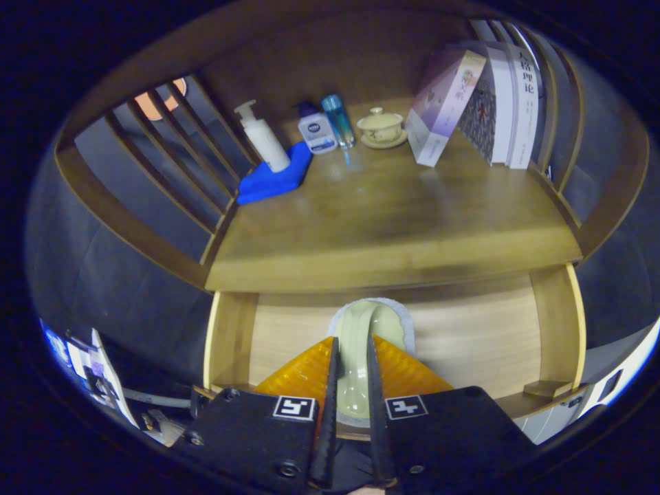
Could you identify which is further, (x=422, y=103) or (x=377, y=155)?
(x=377, y=155)

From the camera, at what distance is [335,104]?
308 mm

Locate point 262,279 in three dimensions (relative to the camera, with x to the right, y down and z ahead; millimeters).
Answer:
(-89, 47, 276)

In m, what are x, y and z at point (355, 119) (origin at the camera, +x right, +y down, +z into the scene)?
(0.042, -0.293, 0.367)

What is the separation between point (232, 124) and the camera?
1.218ft

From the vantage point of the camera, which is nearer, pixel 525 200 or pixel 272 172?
pixel 525 200

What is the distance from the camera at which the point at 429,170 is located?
294 millimetres

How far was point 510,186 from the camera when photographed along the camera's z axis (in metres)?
0.223

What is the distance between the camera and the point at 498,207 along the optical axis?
214 millimetres

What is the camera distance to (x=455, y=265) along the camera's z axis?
0.198 m

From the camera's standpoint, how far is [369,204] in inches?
11.38

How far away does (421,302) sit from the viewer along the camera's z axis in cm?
29.9

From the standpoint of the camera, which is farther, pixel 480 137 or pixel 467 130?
pixel 467 130

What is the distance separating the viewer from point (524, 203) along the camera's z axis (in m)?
0.200

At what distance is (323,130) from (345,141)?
52 millimetres

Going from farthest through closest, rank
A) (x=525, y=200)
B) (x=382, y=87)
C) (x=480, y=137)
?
(x=382, y=87) > (x=480, y=137) > (x=525, y=200)

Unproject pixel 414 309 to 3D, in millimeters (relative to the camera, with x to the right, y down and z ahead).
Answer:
(123, 105, 296)

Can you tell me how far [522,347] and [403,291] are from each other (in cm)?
22.6

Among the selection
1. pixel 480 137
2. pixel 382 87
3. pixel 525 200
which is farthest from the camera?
pixel 382 87

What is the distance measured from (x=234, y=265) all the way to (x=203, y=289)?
76mm

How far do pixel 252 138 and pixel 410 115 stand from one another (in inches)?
11.70

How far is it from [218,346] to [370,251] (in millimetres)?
279

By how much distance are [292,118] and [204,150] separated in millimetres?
190
